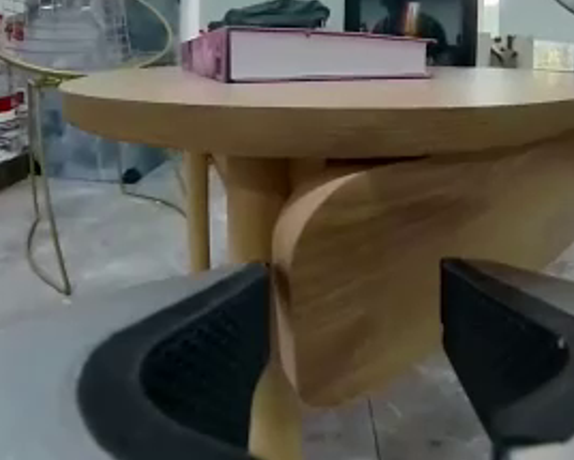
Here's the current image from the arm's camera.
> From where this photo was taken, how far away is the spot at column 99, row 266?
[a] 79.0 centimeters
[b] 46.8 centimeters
[a] 79.0 centimeters
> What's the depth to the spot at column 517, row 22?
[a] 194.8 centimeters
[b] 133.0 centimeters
[b] 133.0 centimeters
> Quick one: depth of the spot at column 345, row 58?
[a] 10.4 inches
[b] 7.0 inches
[b] 7.0 inches
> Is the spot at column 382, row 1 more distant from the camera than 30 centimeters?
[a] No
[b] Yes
[b] Yes
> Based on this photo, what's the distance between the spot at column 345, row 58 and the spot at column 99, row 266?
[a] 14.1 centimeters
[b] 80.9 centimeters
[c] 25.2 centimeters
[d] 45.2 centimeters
[b] 80.9 centimeters
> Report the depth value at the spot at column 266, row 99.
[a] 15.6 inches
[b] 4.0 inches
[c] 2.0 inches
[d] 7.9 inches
[b] 4.0 inches
